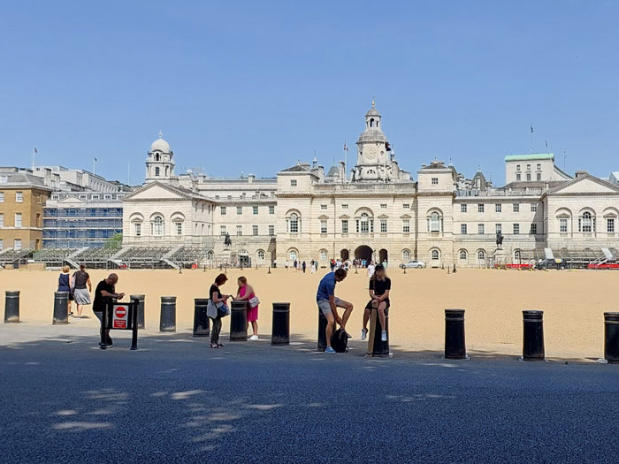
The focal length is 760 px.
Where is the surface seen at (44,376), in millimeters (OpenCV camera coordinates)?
(-3459, 1895, 10288)

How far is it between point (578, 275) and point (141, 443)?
186 feet

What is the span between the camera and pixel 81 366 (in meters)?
11.4

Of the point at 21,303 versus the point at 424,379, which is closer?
the point at 424,379

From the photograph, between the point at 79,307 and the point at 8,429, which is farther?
the point at 79,307

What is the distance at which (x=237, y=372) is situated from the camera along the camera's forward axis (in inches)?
422

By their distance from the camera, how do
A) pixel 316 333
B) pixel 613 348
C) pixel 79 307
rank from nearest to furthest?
pixel 613 348
pixel 316 333
pixel 79 307

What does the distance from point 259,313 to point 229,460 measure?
57.3 feet

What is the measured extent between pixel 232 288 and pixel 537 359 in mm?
26891

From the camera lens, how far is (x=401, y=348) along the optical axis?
47.6ft

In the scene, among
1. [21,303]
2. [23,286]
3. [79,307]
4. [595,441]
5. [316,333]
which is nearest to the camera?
[595,441]

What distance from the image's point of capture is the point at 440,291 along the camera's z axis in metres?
35.5

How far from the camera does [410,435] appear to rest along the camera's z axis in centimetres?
676

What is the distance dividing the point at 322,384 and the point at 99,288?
6.00m

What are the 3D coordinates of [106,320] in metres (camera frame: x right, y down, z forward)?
(-3.58, 1.57, 13.82)

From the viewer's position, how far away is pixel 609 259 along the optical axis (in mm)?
75628

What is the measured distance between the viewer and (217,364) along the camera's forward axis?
38.3ft

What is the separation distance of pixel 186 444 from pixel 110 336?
9.92 m

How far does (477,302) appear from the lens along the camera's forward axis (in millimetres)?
27384

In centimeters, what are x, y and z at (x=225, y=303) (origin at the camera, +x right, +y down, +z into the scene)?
(-165, 141, 1517)

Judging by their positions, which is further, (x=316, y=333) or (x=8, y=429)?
(x=316, y=333)

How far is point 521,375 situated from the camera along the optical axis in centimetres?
1053

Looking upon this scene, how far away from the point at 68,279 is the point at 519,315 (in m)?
12.7
